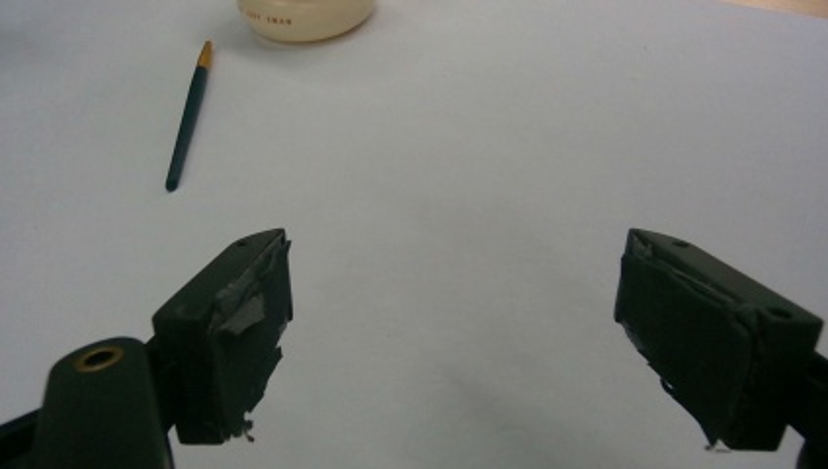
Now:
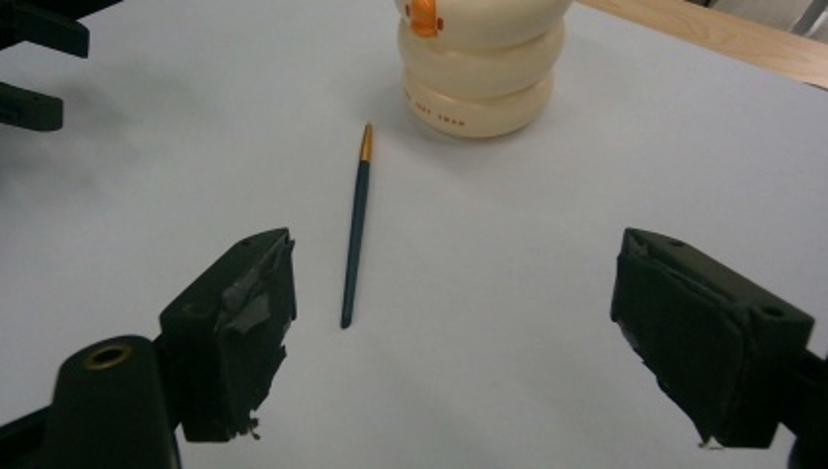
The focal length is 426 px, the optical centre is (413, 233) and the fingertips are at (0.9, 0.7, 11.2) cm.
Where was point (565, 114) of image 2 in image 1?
[405, 6]
